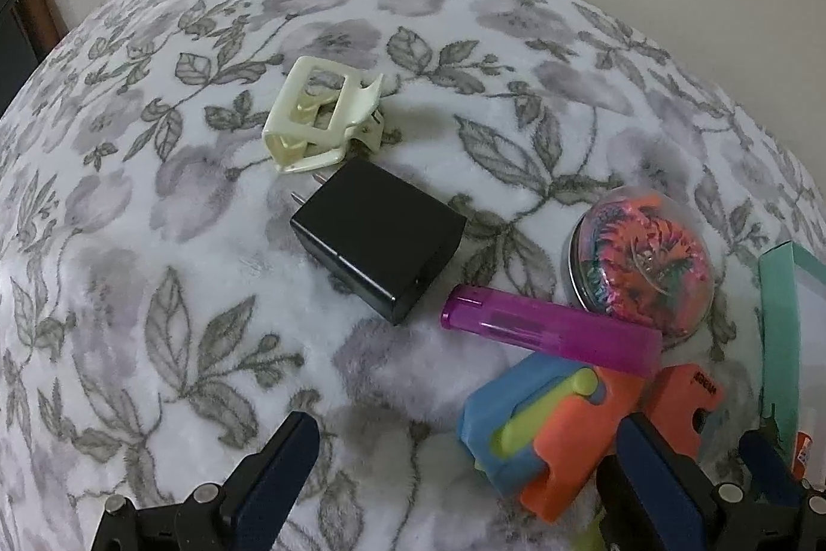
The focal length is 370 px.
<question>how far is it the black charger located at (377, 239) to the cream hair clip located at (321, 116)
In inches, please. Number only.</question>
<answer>3.6</answer>
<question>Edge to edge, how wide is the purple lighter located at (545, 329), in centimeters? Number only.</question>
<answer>1.8</answer>
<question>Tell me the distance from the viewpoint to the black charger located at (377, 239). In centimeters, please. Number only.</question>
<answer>11.6</answer>
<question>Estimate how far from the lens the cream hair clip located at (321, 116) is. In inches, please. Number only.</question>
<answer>6.0</answer>
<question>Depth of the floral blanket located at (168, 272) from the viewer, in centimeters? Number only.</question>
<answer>12.3</answer>
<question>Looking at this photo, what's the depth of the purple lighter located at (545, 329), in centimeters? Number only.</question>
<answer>12.6</answer>
